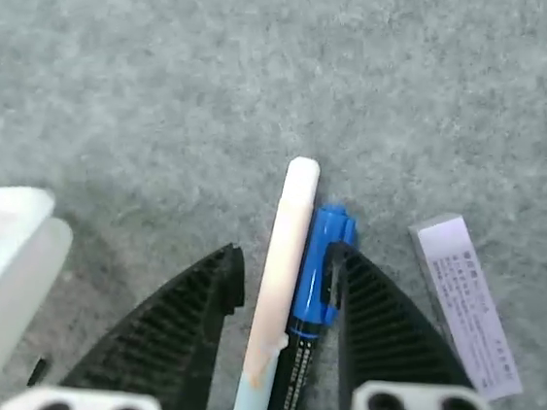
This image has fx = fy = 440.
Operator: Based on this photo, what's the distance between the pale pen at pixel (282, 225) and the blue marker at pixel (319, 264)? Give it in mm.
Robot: About 18 millimetres.
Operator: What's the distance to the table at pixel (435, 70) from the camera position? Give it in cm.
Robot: About 14.9 centimetres.
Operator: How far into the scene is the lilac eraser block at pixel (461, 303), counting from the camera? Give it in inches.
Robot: About 5.5 inches.
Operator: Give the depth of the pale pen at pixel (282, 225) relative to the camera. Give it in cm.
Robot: About 14.8 centimetres.
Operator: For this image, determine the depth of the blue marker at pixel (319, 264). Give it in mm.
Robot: About 146 millimetres.
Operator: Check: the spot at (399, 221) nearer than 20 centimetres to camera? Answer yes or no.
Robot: Yes.
